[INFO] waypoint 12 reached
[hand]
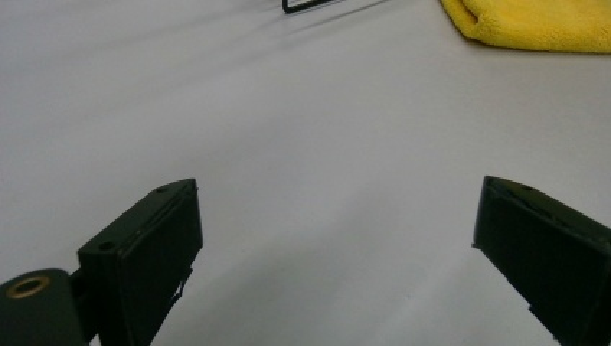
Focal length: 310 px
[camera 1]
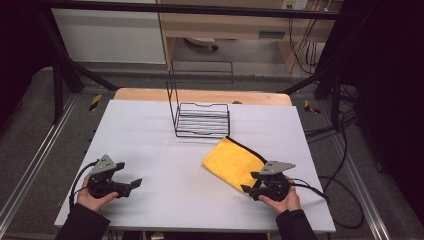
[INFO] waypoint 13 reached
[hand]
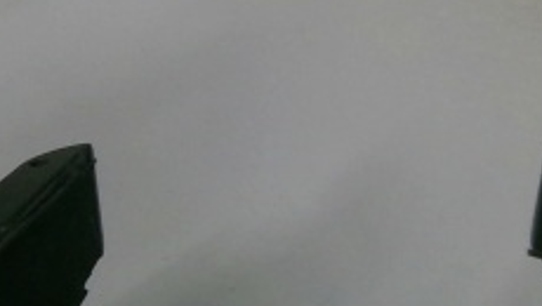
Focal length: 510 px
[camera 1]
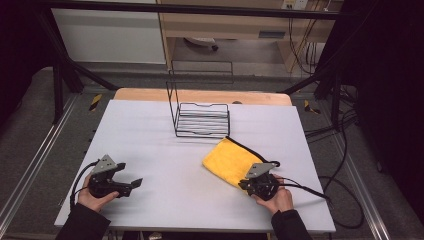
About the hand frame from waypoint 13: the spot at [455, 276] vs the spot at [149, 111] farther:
the spot at [149, 111]
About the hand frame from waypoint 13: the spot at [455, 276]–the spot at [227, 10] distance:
0.120 m
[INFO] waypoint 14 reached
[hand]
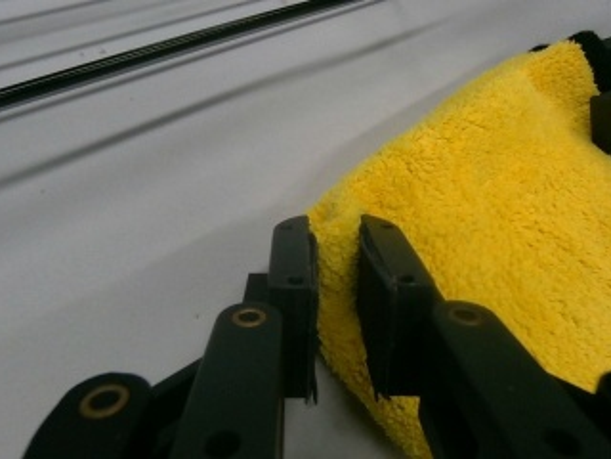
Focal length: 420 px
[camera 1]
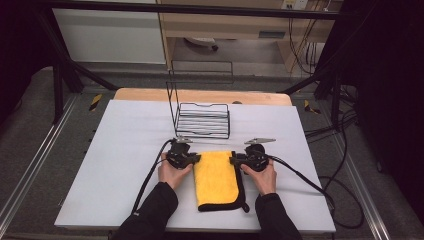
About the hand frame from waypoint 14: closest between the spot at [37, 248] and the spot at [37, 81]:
the spot at [37, 248]
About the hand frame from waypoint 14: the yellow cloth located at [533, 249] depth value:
0.104 m
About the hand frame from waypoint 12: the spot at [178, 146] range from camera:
0.168 m
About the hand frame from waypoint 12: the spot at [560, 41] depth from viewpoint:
0.249 m
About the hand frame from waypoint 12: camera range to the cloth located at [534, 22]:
0.253 m
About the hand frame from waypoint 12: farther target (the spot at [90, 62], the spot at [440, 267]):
the spot at [90, 62]
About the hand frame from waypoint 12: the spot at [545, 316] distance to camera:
0.071 m
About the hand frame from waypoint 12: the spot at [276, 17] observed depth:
0.254 m
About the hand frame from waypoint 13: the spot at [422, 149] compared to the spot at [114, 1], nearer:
the spot at [422, 149]
